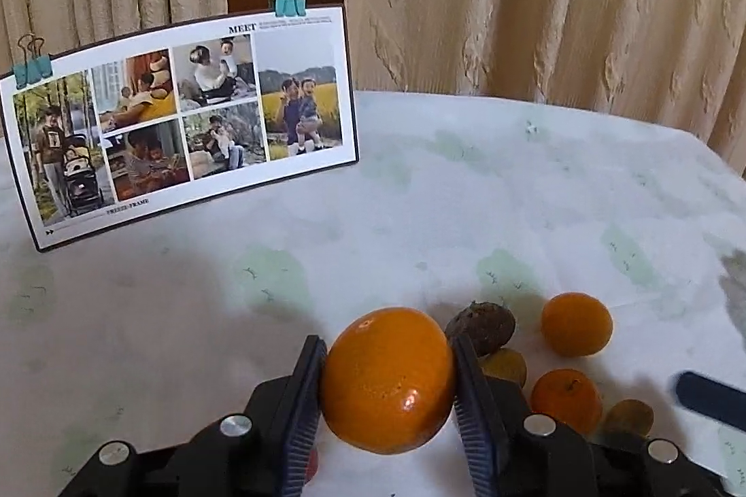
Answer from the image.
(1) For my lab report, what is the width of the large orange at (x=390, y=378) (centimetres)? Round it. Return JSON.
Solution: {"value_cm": 3}
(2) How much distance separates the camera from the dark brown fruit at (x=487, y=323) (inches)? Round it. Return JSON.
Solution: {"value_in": 8}
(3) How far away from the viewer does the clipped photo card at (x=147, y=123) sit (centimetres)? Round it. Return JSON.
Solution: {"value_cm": 27}
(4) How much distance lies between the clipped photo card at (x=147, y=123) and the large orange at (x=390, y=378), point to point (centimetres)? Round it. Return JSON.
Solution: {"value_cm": 28}
